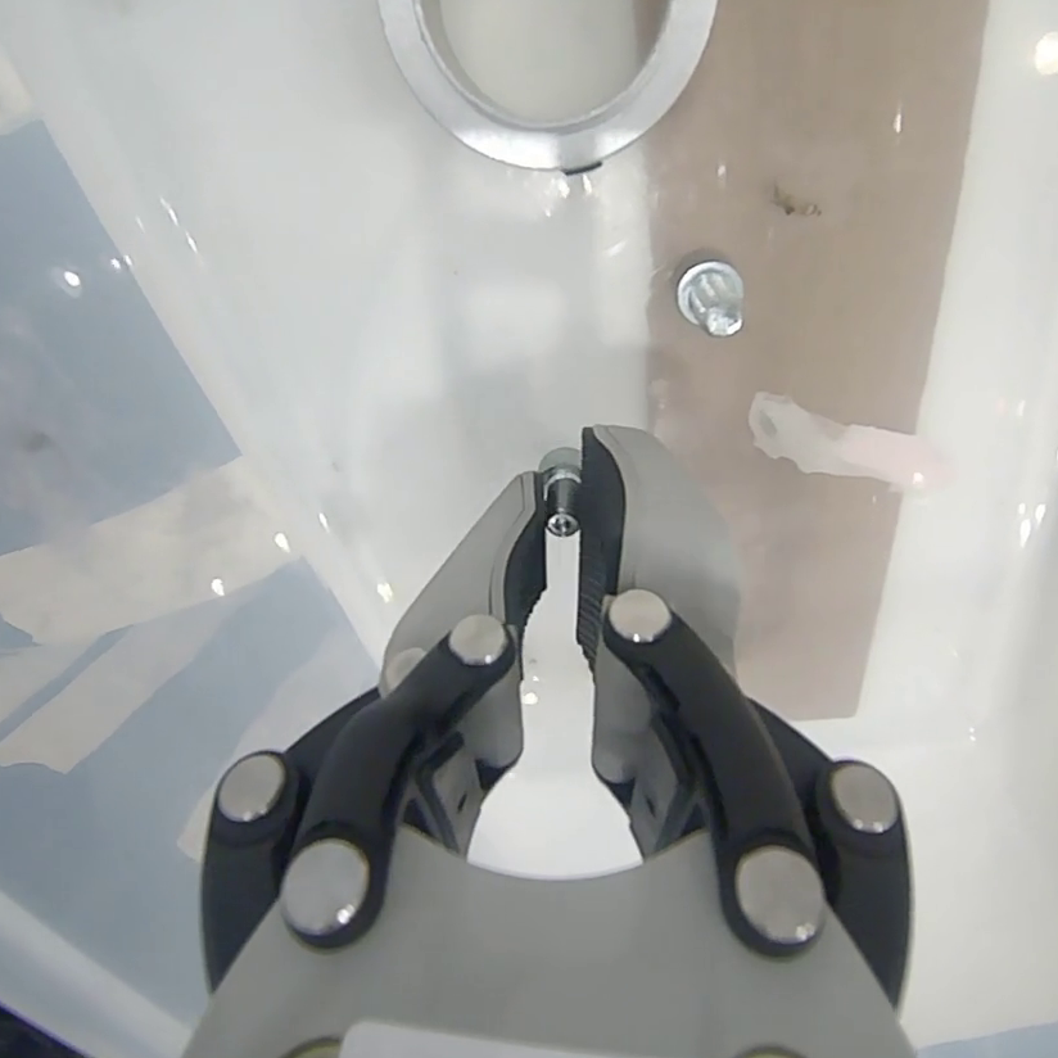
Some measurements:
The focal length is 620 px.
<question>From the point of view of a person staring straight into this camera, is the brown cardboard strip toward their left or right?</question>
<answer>left</answer>
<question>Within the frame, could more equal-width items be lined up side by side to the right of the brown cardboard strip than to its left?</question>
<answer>no</answer>
